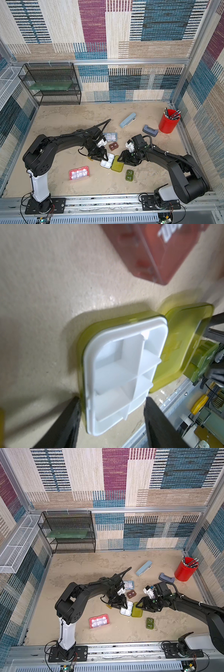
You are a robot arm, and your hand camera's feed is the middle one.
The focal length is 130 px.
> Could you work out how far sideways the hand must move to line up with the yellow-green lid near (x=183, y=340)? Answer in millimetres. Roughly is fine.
Estimate: 77 mm right.
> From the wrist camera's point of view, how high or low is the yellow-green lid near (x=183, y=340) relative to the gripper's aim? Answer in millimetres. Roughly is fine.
Shift 19 mm up to line up.
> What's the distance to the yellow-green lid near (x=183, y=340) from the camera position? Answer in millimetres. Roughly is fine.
The camera is 138 mm from the yellow-green lid near (x=183, y=340).
